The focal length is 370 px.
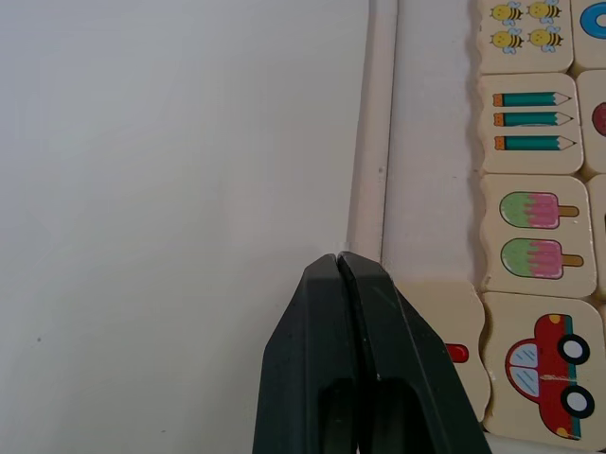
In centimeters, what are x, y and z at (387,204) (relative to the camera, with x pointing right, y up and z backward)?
(2.6, 0.7, -11.8)

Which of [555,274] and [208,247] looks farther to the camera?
[208,247]

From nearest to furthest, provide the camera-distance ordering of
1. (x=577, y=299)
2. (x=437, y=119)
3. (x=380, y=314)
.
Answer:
1. (x=380, y=314)
2. (x=577, y=299)
3. (x=437, y=119)

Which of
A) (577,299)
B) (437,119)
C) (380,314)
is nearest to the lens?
(380,314)

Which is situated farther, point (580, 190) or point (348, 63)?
point (348, 63)

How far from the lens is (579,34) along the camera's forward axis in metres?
0.12

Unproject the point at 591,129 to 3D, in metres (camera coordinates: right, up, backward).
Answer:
(0.085, 0.029, -0.109)

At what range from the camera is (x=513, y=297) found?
99mm

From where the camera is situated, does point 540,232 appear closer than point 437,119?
Yes

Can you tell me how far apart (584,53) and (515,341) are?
9.4 cm

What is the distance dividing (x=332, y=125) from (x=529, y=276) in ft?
0.25

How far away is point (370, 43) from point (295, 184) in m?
0.06

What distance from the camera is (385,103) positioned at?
129mm

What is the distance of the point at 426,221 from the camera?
0.11 meters

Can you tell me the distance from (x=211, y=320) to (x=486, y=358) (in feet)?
0.26

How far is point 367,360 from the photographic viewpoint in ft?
0.20

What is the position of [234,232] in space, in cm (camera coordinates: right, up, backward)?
(-2.3, -0.2, -12.5)

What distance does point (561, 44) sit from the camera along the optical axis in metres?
0.12

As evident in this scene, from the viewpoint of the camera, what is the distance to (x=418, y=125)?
0.408 ft

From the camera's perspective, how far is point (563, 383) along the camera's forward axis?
0.296 ft

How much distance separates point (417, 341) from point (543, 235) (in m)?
0.06

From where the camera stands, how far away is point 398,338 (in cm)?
6.5

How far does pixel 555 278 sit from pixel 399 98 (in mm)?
74
